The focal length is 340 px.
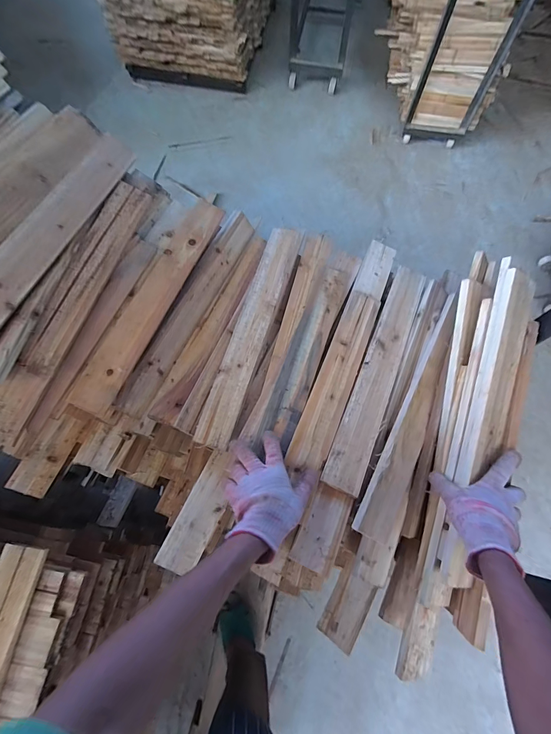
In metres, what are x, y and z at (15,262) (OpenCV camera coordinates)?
(-0.386, -0.156, 0.503)

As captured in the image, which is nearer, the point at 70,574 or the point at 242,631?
the point at 70,574

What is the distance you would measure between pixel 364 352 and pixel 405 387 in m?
0.098

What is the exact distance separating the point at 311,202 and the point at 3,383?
2322mm

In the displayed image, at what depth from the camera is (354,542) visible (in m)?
0.544

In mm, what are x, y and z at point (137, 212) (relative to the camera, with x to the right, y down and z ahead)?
(-259, -289, 634)

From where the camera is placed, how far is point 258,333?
65.2 centimetres

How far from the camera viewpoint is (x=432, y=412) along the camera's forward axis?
1.935 feet

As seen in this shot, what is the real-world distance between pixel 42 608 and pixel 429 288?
897mm

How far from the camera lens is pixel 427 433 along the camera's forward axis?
0.579 m

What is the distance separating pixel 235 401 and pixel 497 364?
0.426 metres

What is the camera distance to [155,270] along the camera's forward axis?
2.142 ft

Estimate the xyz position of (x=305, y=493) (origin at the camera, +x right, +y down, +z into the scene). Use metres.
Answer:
(0.043, 0.181, 0.487)

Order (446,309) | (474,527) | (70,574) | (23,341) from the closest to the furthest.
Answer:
1. (474,527)
2. (23,341)
3. (70,574)
4. (446,309)

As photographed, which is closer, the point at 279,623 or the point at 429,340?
the point at 429,340

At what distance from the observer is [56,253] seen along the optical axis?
54.5 cm

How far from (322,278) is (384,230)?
73.40 inches

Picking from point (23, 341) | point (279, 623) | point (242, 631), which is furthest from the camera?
point (279, 623)

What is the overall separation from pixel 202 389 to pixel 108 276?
10.19 inches

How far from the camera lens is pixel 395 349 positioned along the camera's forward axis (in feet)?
2.086

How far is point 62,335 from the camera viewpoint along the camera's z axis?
535 mm

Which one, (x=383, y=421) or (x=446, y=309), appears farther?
(x=446, y=309)

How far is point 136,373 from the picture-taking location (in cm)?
62.0
